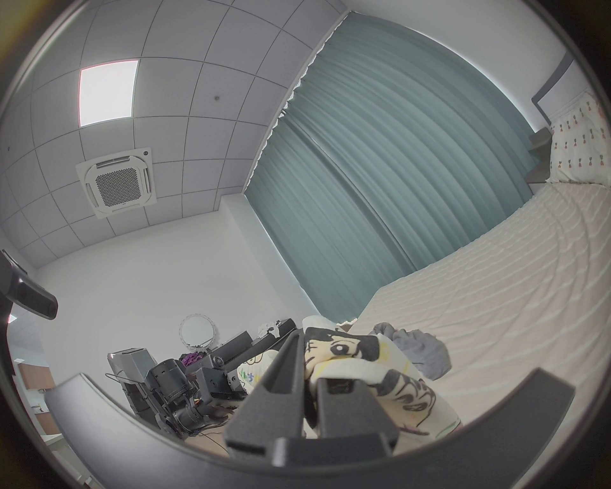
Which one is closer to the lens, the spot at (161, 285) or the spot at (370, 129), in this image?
the spot at (370, 129)
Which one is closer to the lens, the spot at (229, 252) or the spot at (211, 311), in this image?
the spot at (211, 311)
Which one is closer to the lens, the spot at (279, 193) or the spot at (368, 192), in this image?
the spot at (368, 192)
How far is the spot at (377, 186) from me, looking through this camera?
4.8 feet
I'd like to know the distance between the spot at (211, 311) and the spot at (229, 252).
3.3 feet
